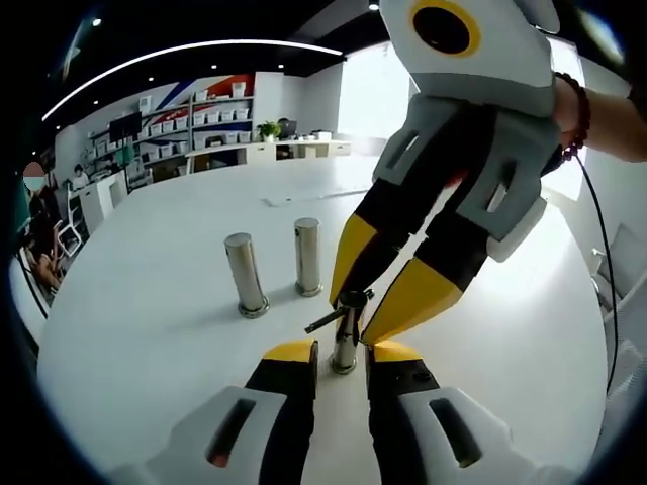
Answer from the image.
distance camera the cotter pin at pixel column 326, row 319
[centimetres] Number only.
9.8

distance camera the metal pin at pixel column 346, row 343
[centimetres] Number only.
10.9

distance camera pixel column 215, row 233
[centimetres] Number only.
27.5

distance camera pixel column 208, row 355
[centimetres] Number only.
12.0

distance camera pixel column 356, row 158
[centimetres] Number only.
108.2

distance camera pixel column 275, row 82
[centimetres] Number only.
389.8

